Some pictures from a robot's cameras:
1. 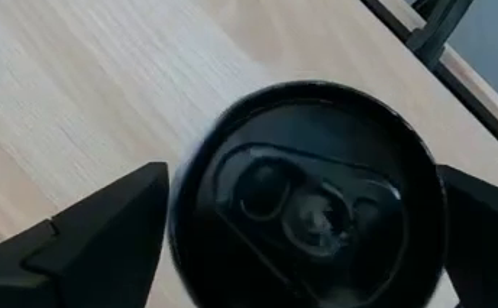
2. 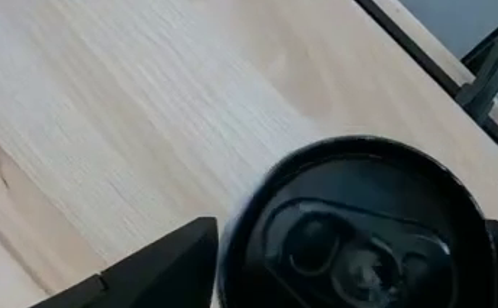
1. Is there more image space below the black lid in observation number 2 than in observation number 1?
no
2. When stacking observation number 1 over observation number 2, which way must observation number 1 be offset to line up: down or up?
down
